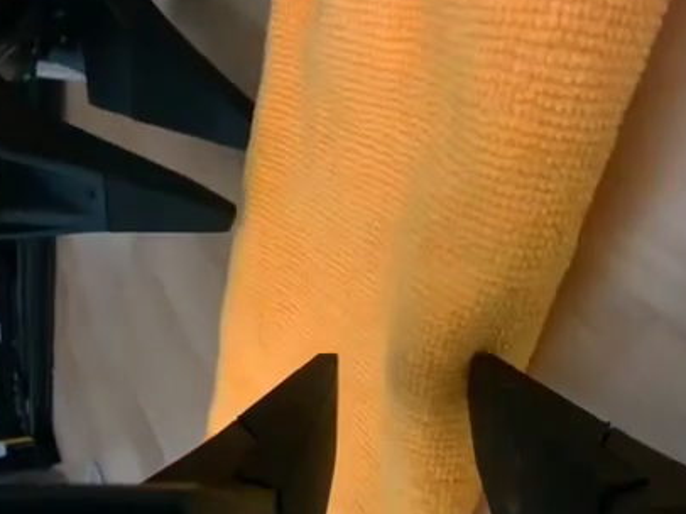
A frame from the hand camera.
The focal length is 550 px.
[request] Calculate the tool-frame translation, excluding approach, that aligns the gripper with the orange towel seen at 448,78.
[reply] Shift 7 mm right and 57 mm up.
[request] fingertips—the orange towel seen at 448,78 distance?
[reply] 58 mm away.
